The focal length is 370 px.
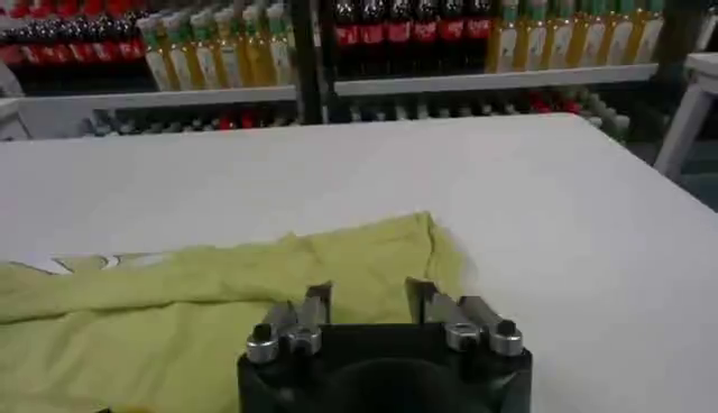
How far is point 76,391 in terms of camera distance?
24.2cm

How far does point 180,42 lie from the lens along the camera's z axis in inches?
40.61

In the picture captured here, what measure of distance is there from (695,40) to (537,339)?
105.6 centimetres

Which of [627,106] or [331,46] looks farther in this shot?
[627,106]

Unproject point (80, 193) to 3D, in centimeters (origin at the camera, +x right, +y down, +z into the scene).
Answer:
(-36.1, -2.6, 46.8)

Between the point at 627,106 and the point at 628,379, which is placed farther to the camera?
the point at 627,106

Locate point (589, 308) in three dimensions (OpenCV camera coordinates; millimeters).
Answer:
(170, 71, 277)

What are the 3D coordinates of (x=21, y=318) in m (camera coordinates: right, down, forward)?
(-0.272, 0.083, 0.293)

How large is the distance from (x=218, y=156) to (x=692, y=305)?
1.793 feet

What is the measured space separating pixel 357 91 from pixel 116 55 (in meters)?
0.692

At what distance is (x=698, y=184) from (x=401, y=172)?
1933 millimetres

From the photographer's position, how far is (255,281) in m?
0.311

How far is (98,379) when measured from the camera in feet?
0.811

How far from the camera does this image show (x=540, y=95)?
1179 mm

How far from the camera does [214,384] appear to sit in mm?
241

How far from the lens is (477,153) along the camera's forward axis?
50.2 centimetres

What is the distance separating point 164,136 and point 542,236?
583mm

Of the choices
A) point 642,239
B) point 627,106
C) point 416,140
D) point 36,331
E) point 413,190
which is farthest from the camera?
point 627,106

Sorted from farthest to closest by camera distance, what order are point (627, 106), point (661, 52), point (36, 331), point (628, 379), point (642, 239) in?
point (627, 106) > point (661, 52) > point (642, 239) > point (36, 331) > point (628, 379)

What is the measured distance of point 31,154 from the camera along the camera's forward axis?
583 millimetres

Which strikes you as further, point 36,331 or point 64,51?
point 64,51

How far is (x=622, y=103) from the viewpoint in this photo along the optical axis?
1.182 m

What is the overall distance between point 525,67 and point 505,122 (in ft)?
1.830
